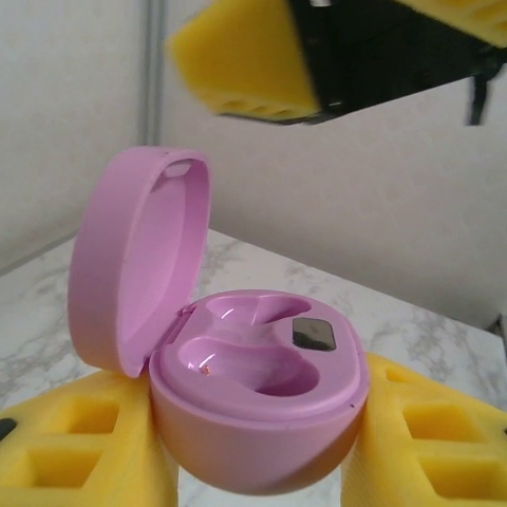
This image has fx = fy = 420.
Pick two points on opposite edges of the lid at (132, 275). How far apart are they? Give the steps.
Actual size ~ 3.8 cm
Endpoints: (109, 368), (164, 148)
Size in pixels = sqrt((164 - 109)**2 + (368 - 148)**2) = 227 px
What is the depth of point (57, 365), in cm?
47.0
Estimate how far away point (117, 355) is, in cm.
6.6
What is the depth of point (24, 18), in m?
0.515
